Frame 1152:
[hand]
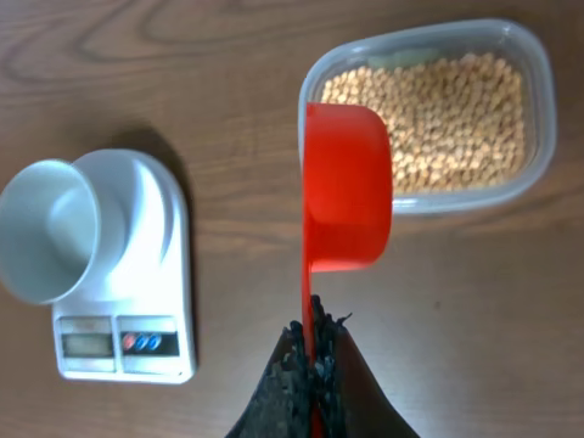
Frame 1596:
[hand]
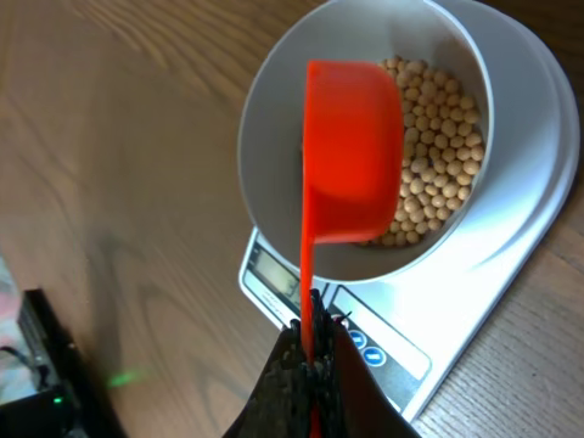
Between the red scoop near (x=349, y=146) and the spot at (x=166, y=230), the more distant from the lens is the spot at (x=166, y=230).
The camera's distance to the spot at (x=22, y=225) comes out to 25 inches.
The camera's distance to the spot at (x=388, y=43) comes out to 7 inches.
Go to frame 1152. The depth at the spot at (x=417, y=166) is 11 inches.
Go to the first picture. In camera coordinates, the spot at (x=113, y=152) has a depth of 14 inches.
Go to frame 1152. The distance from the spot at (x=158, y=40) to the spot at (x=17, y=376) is 16 inches.
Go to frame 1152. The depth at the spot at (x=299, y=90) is 14 inches.
